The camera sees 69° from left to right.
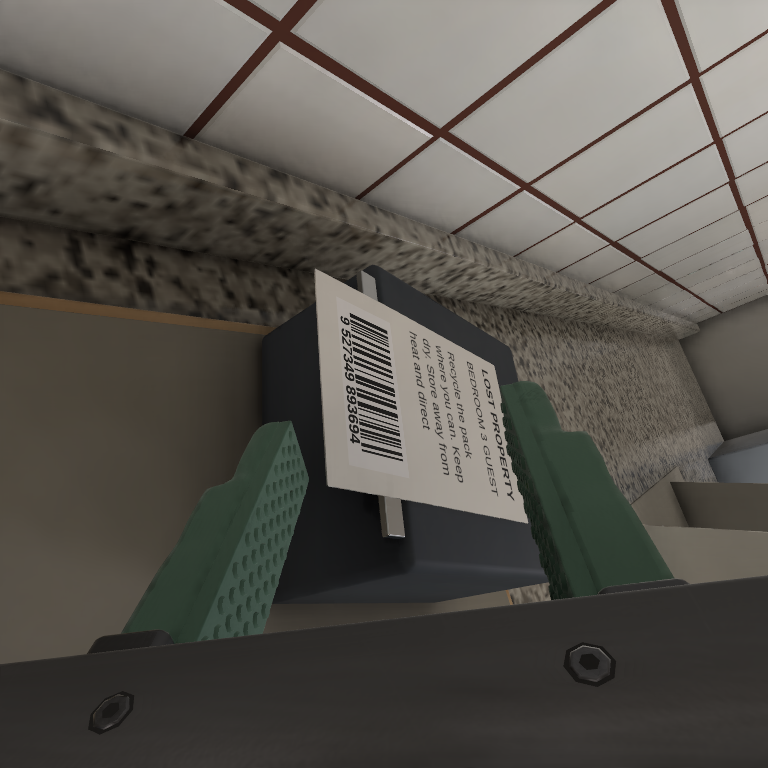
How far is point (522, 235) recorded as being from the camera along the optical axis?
43.3 centimetres

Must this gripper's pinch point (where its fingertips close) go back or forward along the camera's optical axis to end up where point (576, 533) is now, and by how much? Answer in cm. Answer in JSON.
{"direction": "back", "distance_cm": 6.4}

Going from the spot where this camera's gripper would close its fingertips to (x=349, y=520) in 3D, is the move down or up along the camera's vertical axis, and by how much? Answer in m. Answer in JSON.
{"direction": "down", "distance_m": 0.033}

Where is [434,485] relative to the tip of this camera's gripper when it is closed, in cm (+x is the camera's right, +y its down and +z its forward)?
(1.3, 2.1, 4.1)

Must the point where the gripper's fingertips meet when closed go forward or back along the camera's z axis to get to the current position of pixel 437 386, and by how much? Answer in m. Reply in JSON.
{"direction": "forward", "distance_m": 0.067}

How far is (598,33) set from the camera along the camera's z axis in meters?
0.239

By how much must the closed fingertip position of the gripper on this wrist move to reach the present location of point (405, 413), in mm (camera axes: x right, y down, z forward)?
(3, -3, 44)

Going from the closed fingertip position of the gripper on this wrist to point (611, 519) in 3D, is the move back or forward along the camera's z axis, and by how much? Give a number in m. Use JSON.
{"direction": "back", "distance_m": 0.063}

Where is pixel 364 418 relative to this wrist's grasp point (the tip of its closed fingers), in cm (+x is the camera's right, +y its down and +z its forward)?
(-1.1, -0.3, 2.6)

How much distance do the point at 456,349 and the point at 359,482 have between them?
9.9 cm

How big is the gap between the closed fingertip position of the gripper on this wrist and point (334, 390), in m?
0.031

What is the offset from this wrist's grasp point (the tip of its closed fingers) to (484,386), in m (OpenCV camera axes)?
(0.041, -0.013, 0.099)

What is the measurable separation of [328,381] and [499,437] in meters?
0.102

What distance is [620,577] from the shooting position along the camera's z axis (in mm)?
78

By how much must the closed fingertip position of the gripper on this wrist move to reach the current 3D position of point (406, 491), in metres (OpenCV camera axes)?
(0.003, 0.021, 0.028)

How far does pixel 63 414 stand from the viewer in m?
0.182

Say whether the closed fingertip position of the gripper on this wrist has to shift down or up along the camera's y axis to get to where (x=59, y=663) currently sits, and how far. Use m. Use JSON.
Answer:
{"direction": "down", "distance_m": 0.021}

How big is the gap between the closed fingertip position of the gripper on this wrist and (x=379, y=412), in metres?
0.034

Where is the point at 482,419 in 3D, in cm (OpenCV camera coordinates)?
(4.2, 1.5, 23.8)

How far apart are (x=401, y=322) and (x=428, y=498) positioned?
7.0cm
